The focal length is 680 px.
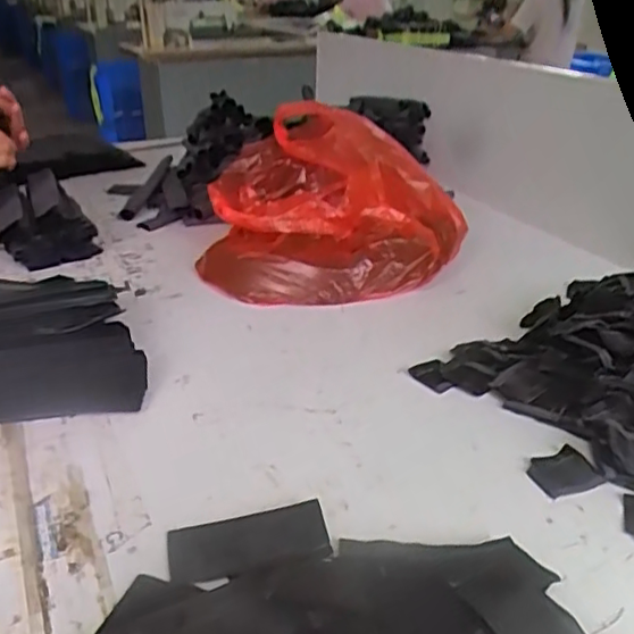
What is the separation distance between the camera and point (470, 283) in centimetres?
91.6

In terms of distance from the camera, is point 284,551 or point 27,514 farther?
point 27,514

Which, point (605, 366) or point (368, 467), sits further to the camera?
point (605, 366)

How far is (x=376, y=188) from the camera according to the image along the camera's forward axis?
0.938 metres

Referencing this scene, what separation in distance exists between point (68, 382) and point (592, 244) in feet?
3.785

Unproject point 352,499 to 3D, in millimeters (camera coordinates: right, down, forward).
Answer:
(29, 148, 549)

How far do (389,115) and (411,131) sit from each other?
0.195ft

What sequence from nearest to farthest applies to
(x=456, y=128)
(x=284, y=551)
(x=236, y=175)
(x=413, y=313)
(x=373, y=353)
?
(x=284, y=551) → (x=373, y=353) → (x=413, y=313) → (x=236, y=175) → (x=456, y=128)

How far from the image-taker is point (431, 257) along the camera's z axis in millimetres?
903

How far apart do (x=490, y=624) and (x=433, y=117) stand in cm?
113.8

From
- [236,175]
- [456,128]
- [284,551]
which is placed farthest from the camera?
[456,128]

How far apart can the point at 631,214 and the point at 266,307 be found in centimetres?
93.0

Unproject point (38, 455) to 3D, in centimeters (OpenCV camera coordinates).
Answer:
(-25.0, 12.4, 60.9)

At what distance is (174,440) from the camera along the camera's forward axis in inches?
24.48

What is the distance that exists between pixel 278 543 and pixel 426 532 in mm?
116

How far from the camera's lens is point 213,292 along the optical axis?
2.997 ft

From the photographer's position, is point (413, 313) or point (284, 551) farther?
point (413, 313)

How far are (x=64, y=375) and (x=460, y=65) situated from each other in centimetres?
96.2

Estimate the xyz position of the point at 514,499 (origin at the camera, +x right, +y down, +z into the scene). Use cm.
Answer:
(16.0, 14.8, 55.2)

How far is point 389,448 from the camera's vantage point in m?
0.610

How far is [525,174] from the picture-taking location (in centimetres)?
143.3

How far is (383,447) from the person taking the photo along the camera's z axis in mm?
612

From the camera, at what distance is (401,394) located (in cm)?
69.1
